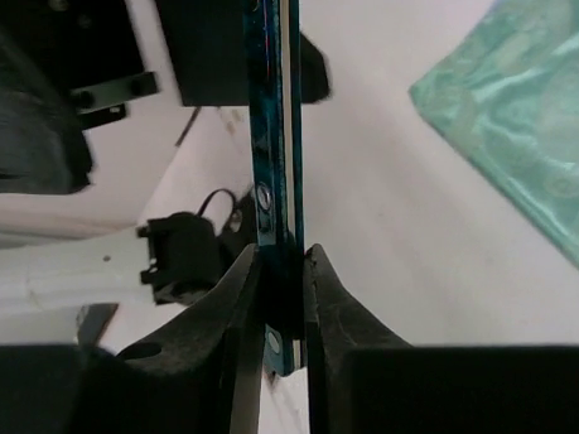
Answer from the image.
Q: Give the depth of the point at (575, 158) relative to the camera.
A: 0.324 m
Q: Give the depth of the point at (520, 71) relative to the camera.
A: 0.358 m
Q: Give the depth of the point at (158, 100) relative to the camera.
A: 0.707 m
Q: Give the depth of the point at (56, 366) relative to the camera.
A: 0.034 m
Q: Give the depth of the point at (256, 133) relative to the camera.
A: 0.115 m
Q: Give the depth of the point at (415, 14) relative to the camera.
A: 0.451 m
